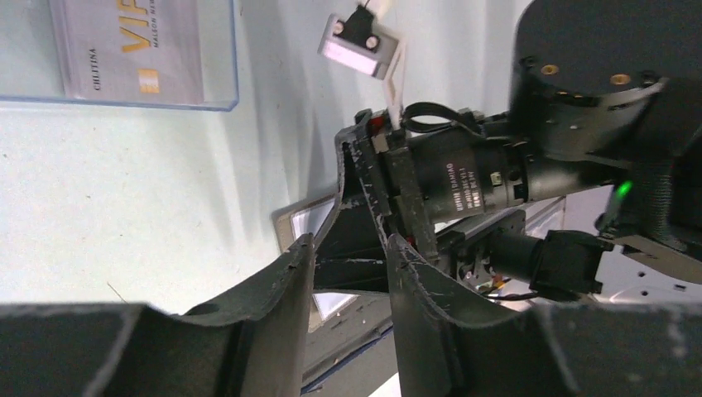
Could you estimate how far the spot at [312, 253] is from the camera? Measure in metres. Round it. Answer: around 0.14 metres
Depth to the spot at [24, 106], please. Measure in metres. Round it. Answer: around 0.16 metres
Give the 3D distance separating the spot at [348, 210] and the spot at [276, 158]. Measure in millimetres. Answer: around 83 millimetres
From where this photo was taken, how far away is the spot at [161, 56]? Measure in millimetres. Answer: around 176 millimetres
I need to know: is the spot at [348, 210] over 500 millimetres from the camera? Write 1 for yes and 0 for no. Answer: 0
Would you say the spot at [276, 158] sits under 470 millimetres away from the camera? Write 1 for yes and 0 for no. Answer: 1
